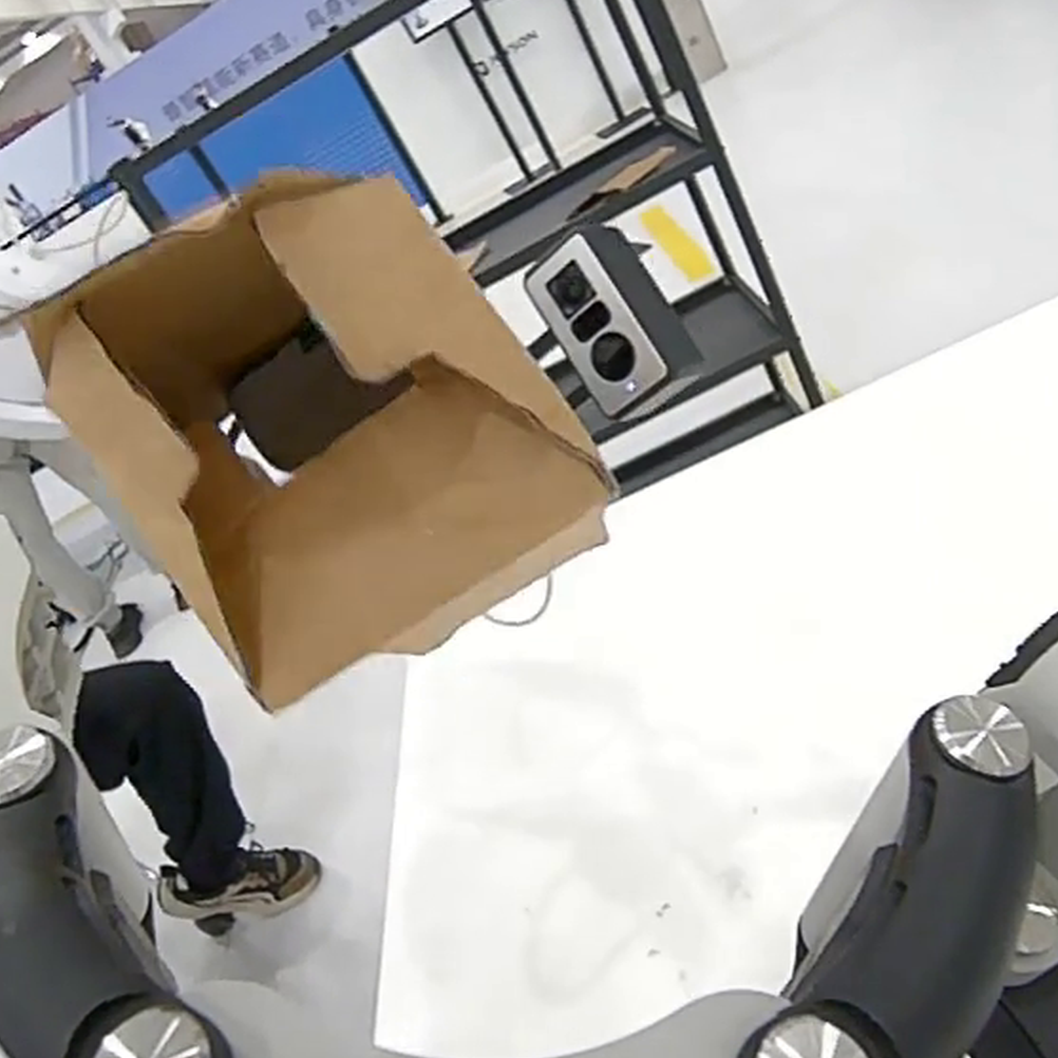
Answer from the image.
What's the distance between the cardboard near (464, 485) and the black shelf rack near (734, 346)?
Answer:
The direct distance between the cardboard near (464, 485) and the black shelf rack near (734, 346) works out to 137.7 cm.
